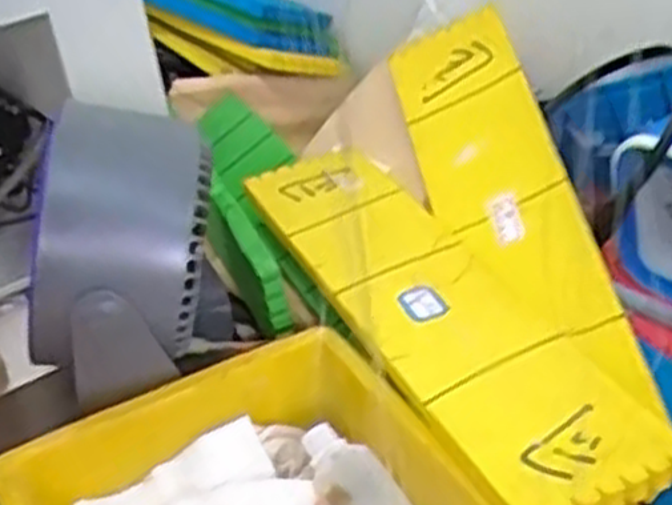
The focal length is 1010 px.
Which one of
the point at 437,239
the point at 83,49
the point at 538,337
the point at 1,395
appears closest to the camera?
the point at 538,337

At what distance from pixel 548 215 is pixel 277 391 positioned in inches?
7.26

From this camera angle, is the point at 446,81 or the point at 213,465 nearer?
the point at 213,465

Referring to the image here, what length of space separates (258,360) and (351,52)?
1.467 ft

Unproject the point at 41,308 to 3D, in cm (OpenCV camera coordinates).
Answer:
(-15.4, 2.9, 53.7)

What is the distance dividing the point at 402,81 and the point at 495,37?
69 mm

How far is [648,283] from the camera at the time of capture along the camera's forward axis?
0.619m

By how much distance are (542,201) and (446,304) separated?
0.326ft

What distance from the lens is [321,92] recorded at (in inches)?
35.41

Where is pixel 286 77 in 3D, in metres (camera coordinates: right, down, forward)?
(-0.042, -0.150, 0.875)

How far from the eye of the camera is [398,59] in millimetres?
705

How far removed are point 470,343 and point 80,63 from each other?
1.281ft

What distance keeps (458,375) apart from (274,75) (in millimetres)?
468

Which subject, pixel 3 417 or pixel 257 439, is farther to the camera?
pixel 3 417

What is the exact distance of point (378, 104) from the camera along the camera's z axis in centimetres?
74.8

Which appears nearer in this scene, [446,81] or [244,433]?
[244,433]

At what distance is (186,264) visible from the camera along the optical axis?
0.525m

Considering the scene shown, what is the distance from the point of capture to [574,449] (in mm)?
415

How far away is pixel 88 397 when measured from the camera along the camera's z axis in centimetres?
52.9

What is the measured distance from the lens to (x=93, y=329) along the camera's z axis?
51.0 cm

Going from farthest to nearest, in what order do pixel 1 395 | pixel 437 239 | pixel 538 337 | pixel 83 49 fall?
pixel 83 49, pixel 1 395, pixel 437 239, pixel 538 337

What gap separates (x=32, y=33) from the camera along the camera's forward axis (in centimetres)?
68.6

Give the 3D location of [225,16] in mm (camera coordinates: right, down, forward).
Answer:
(-104, -224, 969)
